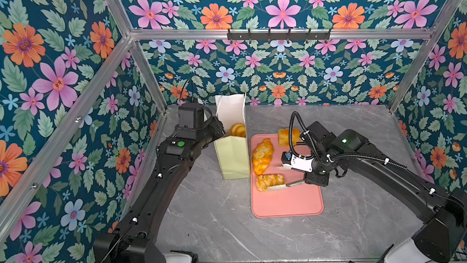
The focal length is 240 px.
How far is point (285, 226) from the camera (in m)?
0.87
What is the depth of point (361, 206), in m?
0.91
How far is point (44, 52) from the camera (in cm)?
62.1
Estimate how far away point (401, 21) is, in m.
0.93
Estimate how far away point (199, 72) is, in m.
1.11
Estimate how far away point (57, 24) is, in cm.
65.7
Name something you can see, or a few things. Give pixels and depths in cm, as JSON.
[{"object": "black hook rail", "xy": [249, 36], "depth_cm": 93.4}]
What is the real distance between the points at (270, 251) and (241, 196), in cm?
22.6
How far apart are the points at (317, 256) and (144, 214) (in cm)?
60.0
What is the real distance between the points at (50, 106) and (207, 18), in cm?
56.9
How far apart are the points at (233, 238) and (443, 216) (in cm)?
64.2
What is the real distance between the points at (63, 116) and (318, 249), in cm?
87.8
